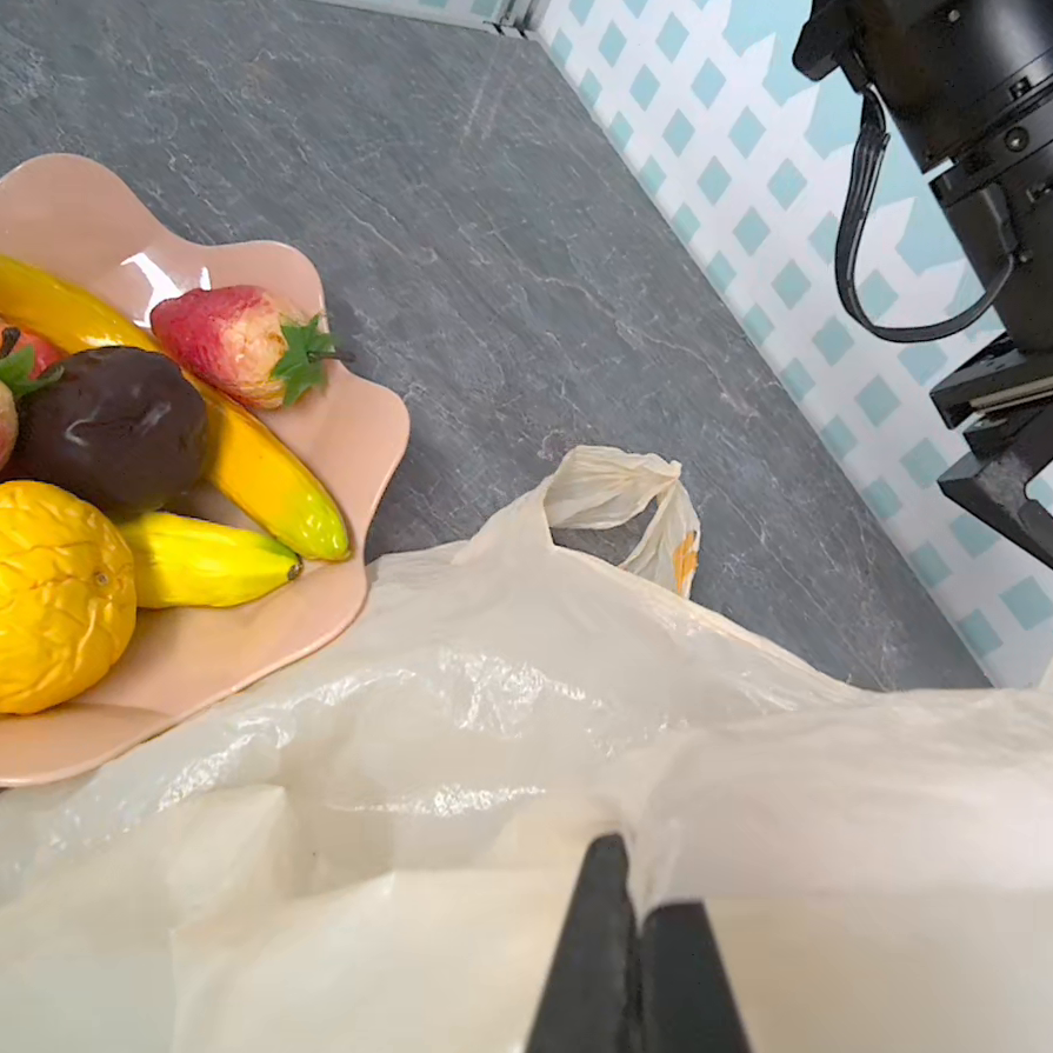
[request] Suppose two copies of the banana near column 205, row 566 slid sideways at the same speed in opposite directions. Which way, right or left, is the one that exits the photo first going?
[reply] left
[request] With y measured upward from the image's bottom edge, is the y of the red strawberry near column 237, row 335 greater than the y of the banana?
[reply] yes
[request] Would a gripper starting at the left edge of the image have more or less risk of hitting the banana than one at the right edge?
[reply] more
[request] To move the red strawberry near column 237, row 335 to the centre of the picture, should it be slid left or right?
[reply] right
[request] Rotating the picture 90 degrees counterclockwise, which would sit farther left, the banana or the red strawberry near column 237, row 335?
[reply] the red strawberry
